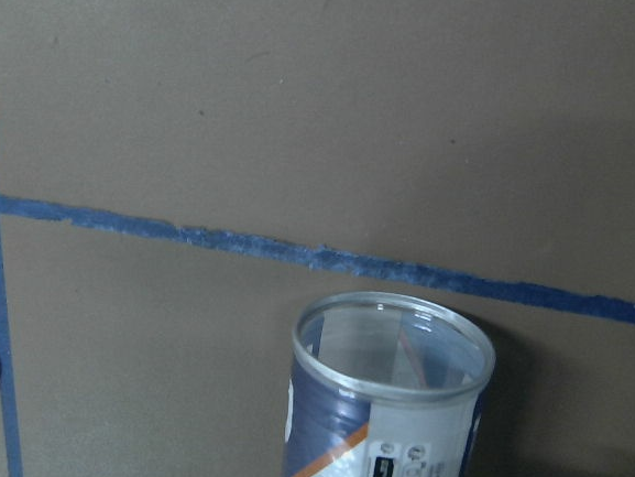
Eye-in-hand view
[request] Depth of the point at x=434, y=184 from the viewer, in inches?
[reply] 8.5 in
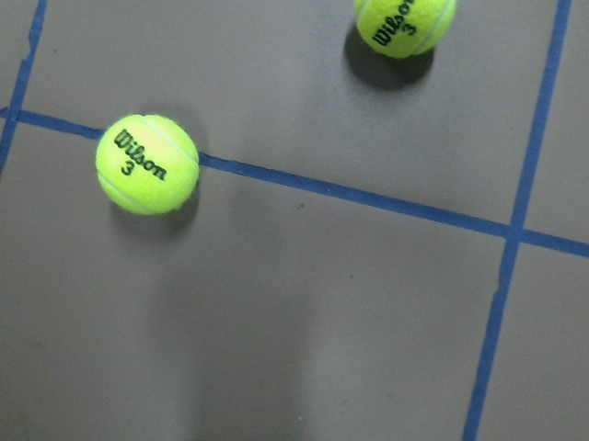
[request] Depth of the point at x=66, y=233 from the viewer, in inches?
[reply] 13.3 in
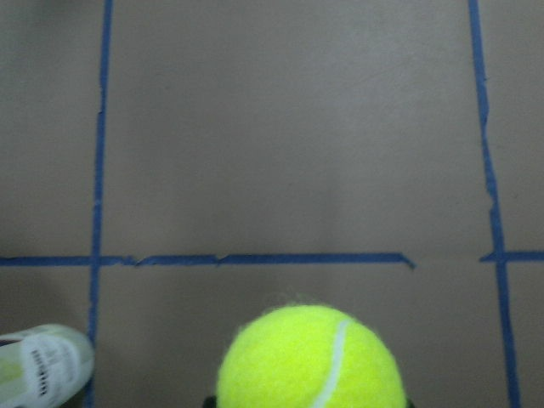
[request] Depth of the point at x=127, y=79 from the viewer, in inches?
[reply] 17.2 in
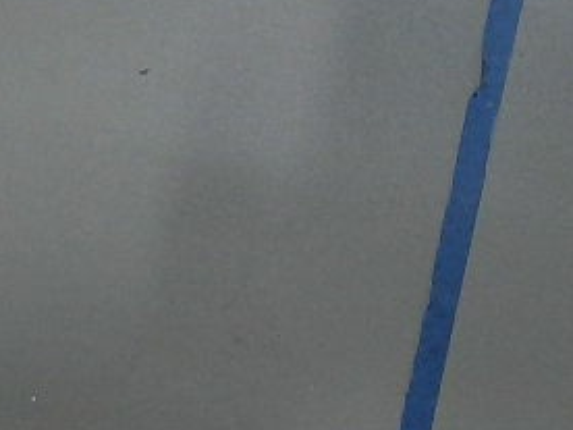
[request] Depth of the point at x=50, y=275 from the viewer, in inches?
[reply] 12.3 in
